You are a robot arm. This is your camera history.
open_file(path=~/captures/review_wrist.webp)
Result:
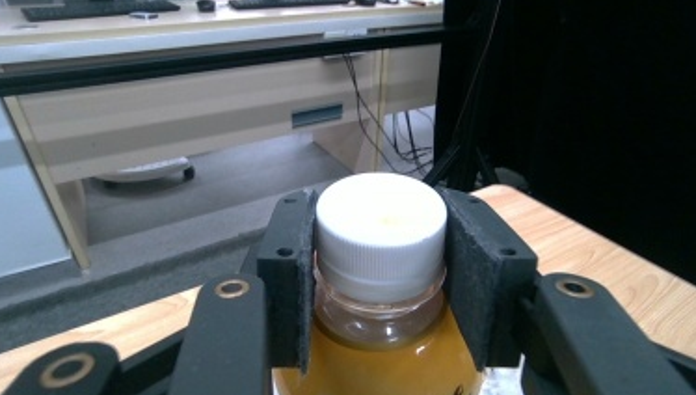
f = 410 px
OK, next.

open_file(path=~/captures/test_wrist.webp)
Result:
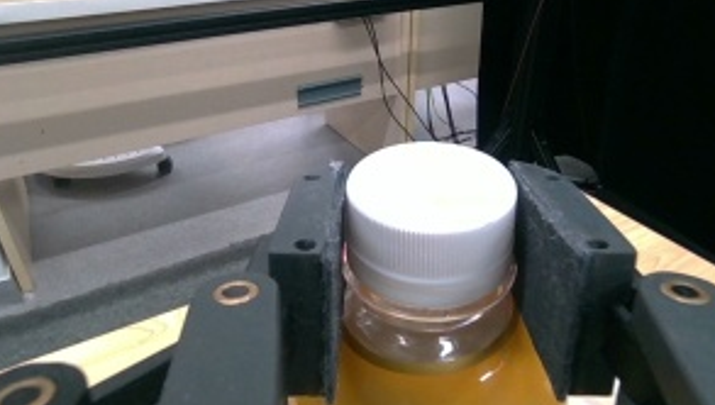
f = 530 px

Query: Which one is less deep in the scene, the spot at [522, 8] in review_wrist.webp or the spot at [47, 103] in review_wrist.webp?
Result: the spot at [47, 103] in review_wrist.webp
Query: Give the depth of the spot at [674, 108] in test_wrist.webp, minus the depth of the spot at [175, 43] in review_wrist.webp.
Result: 0.2 m
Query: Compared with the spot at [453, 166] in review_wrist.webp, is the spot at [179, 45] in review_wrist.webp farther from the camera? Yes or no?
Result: no
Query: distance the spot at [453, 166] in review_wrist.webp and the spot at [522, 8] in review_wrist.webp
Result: 0.6 m
